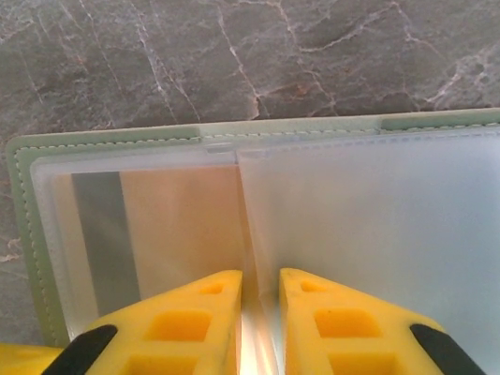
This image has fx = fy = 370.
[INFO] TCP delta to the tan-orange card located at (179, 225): 2.1 cm left, then 1.4 cm up, then 0.6 cm forward
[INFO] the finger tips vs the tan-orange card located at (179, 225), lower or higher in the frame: lower
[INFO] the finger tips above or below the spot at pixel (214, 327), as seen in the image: above
